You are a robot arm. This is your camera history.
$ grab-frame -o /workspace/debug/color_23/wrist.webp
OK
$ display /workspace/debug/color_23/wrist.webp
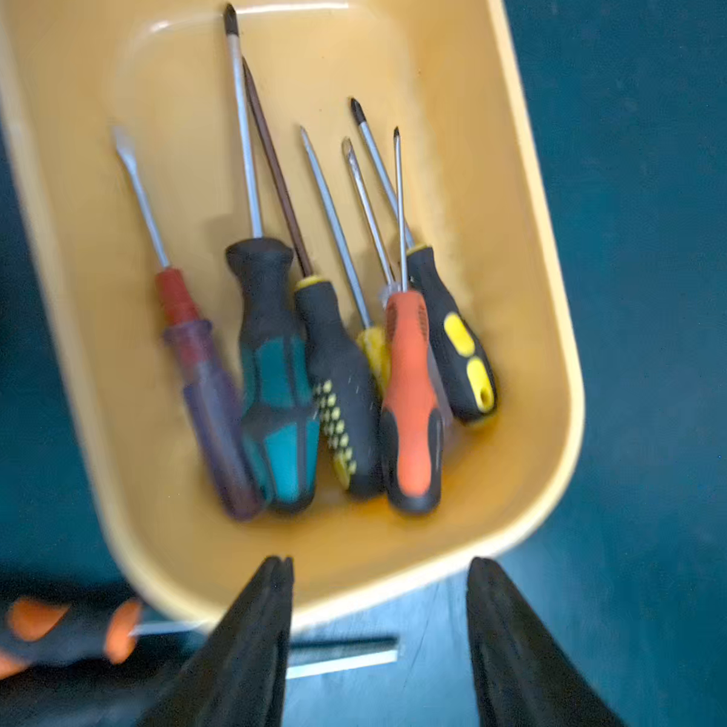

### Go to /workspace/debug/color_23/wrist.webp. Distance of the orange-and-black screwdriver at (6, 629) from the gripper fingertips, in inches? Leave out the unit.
6.5

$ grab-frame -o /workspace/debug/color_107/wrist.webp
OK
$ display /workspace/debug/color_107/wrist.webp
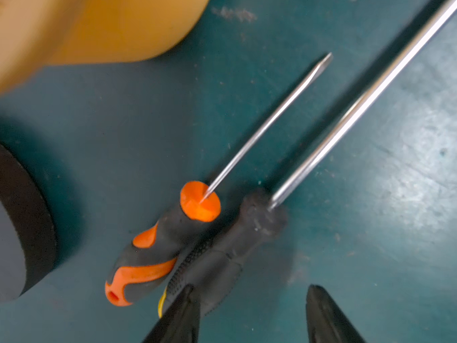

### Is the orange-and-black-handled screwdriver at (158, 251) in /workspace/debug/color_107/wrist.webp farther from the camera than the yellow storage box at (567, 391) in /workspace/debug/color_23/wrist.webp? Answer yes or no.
no

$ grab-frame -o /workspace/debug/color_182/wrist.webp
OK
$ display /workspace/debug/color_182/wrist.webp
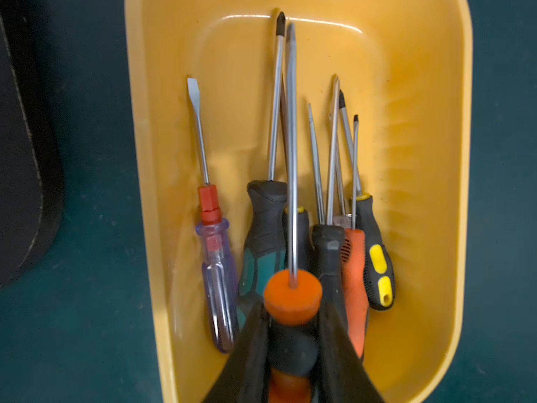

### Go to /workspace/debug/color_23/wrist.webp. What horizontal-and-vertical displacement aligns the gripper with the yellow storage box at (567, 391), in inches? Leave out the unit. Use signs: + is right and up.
[+2.7, +0.4]

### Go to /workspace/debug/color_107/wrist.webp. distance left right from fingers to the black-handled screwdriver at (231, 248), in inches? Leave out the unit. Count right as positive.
-0.4

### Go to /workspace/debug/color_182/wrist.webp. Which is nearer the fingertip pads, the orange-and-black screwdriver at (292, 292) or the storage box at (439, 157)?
orange-and-black screwdriver

